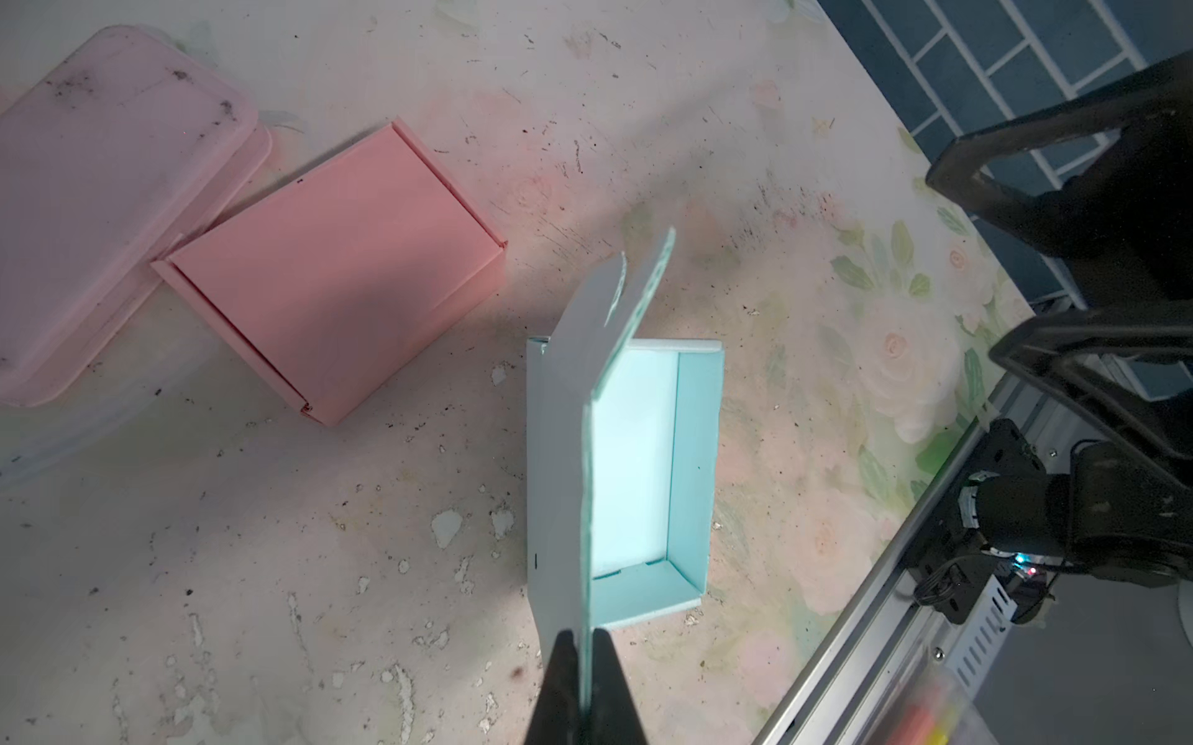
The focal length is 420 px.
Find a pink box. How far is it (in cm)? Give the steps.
Pixel: (345, 270)
Edge pixels: (236, 350), (446, 175)
Apparent size = sqrt((446 - 236)^2 + (350 - 175)^2) = 273 px
True size ≈ 15.3 cm
Depth = focal length * true size / apparent size = 420 * 15.3 / 273 = 23.5 cm
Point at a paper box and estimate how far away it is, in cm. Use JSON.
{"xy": [631, 461], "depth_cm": 26.5}
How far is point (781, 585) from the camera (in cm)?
32.8
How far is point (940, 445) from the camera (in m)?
0.403
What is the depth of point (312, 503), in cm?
25.1
